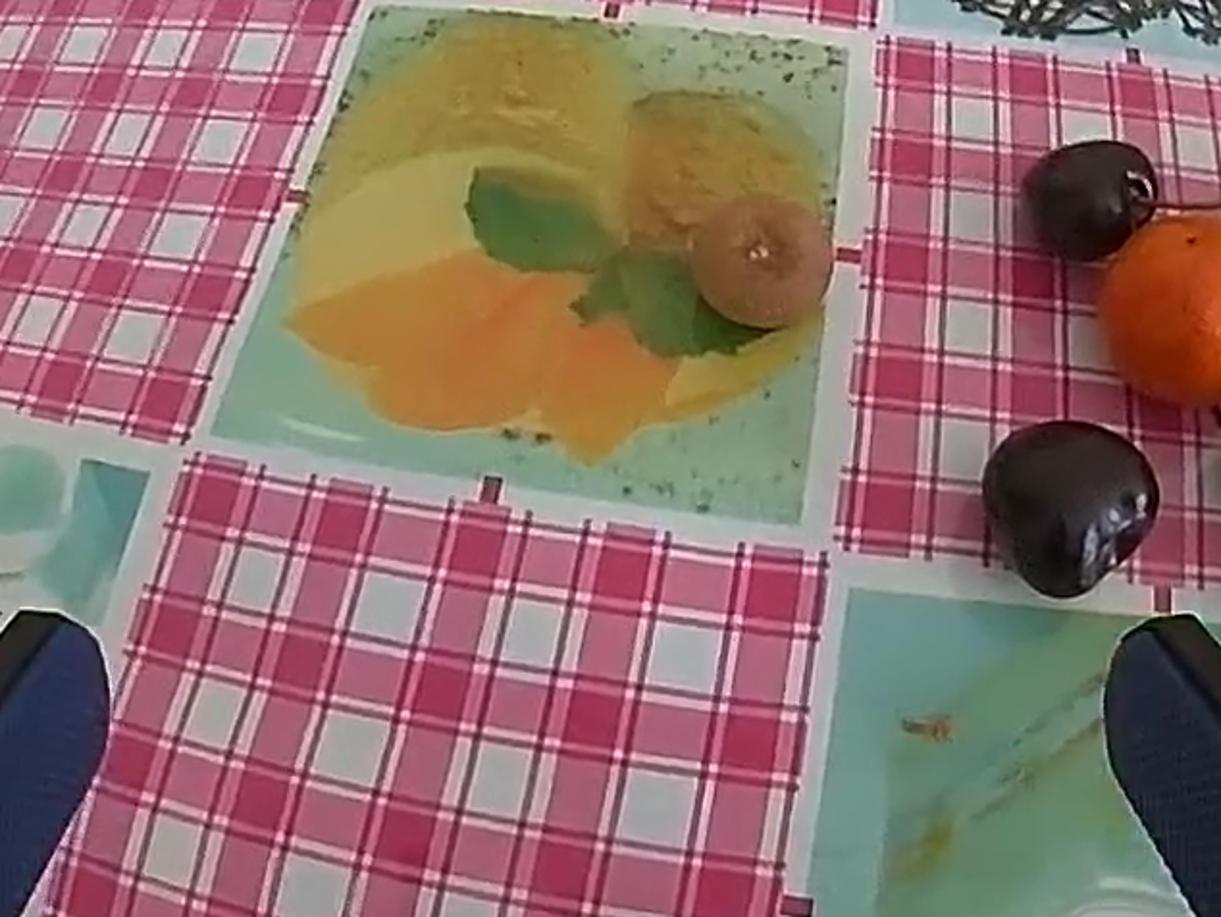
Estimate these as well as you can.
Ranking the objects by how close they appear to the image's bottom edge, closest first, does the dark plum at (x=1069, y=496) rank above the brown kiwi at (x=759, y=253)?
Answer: Yes.
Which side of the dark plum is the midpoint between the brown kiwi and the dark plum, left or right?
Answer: Left.
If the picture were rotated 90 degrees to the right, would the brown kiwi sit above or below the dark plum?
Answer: Above.
